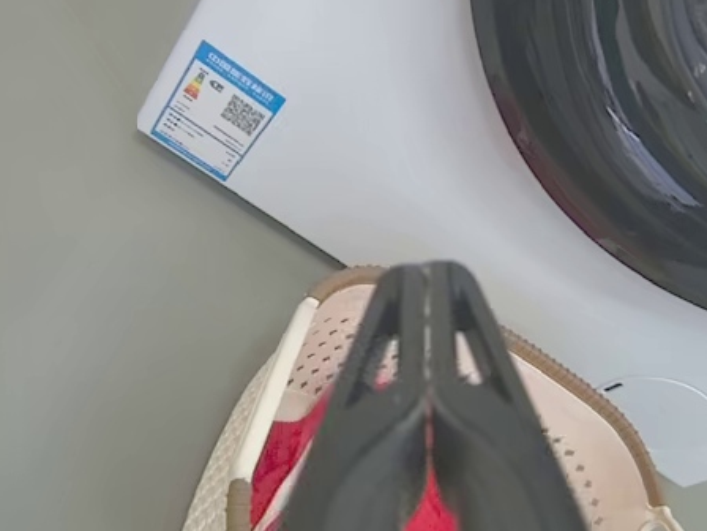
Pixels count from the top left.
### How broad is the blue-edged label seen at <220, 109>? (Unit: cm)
6.5 cm

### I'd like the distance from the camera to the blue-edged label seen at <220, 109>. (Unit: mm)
533 mm

